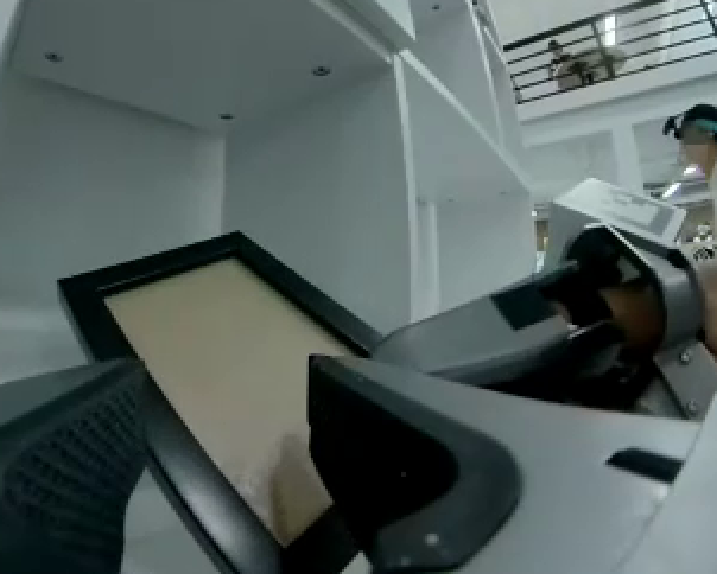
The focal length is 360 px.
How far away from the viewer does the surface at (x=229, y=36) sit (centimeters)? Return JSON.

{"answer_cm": 19.8}

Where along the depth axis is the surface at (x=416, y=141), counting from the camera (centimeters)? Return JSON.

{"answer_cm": 49.5}

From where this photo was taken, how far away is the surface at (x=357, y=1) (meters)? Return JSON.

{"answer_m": 0.203}

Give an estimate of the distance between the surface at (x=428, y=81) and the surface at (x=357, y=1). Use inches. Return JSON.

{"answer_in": 5.6}

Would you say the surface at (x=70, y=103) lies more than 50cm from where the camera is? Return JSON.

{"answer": false}

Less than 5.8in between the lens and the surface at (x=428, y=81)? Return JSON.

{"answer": false}

